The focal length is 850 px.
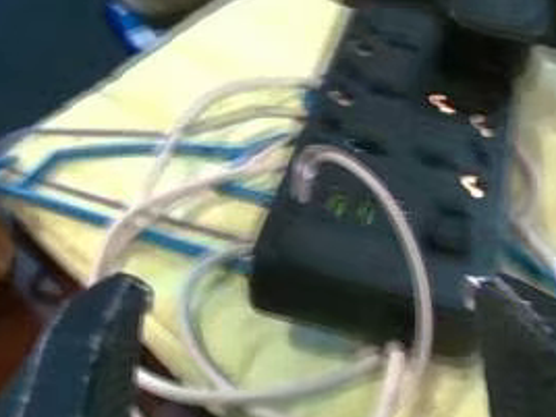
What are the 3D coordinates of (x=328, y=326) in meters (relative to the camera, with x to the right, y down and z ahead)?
(0.019, 0.045, 0.321)

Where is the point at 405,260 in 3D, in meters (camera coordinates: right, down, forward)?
(0.047, 0.019, 0.314)

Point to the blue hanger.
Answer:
(135,198)

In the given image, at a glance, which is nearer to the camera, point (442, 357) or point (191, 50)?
point (442, 357)

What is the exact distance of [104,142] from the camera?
0.484m

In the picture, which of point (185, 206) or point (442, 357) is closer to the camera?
point (442, 357)

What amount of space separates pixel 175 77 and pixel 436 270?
0.838 feet

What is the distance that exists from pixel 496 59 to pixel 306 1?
0.667ft

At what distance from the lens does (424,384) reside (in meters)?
0.325

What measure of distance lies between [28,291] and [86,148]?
0.087 m

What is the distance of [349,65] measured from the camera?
15.77 inches

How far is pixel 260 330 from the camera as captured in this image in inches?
14.19

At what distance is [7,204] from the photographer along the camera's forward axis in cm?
47.5

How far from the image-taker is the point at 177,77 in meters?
0.514

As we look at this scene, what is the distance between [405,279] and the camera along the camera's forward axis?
308mm

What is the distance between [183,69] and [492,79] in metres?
0.205

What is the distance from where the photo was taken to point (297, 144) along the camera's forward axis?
1.181ft

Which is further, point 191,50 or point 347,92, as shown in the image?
point 191,50
